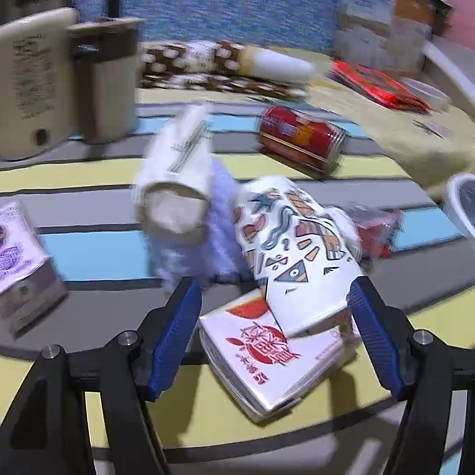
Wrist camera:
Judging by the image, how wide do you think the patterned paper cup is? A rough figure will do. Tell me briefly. About 5 cm, judging by the image.
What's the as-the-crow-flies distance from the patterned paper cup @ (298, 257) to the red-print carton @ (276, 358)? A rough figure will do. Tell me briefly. 5 cm
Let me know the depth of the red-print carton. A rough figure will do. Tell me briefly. Close to 10 cm.
